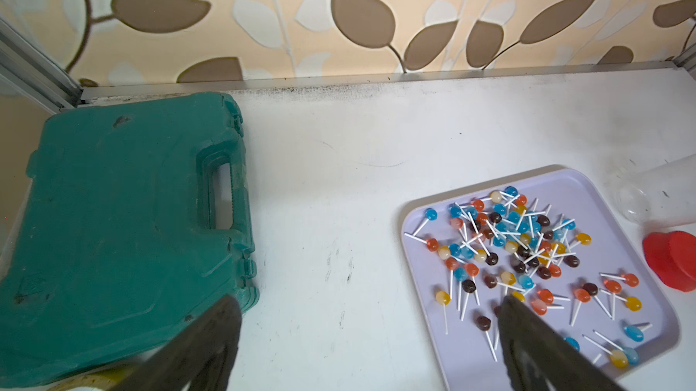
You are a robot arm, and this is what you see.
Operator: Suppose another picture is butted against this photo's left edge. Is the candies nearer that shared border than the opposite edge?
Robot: No
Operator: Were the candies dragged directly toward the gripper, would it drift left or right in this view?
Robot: Left
